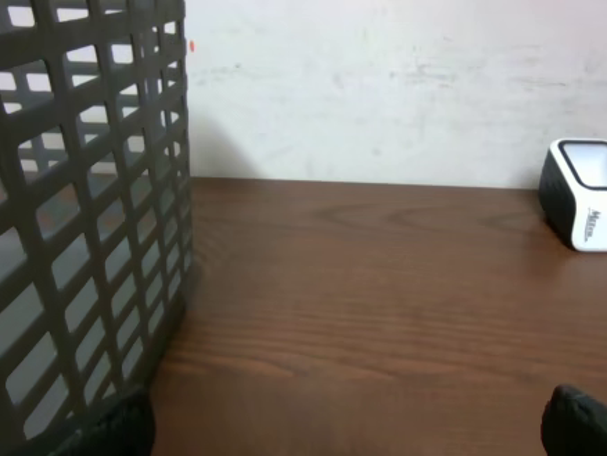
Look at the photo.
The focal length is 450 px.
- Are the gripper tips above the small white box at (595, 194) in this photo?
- No.
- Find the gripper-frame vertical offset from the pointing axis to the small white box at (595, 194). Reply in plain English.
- You'd move 3.0 inches down.
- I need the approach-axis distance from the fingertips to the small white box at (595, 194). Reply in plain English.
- Estimated 14.2 inches.
